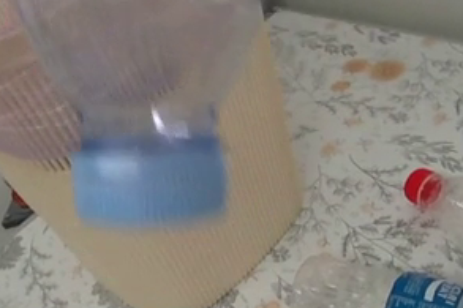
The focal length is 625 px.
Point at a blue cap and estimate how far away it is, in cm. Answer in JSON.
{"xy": [147, 182], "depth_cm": 11.8}
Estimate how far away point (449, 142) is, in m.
0.60
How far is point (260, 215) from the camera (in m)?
0.53
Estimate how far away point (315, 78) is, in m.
0.74
